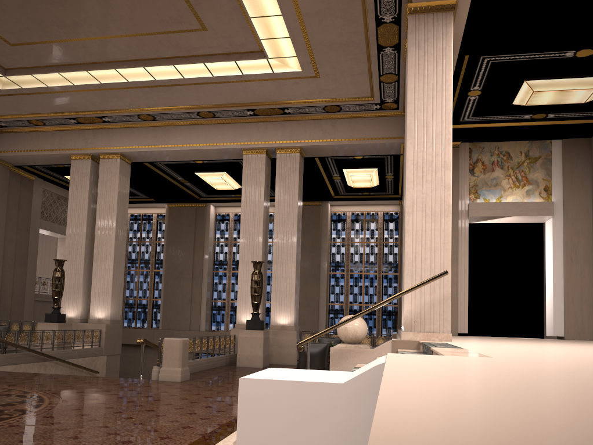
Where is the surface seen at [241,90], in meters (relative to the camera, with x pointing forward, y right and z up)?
(14.14, -1.46, 3.49)

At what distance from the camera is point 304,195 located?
21.0 m

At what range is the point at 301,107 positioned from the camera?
14.9 metres

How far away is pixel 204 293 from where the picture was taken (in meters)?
22.2

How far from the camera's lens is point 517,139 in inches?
563

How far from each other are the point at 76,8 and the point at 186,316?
13941 millimetres

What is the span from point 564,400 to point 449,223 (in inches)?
261

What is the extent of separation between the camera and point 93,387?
8271 millimetres

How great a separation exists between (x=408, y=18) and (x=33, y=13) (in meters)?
7.78

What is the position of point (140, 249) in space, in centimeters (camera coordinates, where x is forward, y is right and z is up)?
(2384, -725, -127)

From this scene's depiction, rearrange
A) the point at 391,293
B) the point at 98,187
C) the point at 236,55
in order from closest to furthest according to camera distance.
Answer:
the point at 236,55
the point at 98,187
the point at 391,293

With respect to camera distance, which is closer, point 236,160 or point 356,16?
point 356,16

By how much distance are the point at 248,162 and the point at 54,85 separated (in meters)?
5.59

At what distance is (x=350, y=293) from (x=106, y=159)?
10954 mm

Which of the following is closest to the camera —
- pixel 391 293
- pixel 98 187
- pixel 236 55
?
pixel 236 55

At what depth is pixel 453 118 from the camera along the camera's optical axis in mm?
13467

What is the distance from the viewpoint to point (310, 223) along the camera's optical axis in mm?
21898

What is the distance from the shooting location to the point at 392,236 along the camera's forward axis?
2180 cm

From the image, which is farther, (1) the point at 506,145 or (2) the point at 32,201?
(2) the point at 32,201

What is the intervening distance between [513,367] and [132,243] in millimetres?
23005

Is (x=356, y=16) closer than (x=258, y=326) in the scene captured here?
Yes

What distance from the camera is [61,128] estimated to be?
16.9 meters

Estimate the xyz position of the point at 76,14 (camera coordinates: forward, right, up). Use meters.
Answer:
(11.23, -4.59, 4.30)
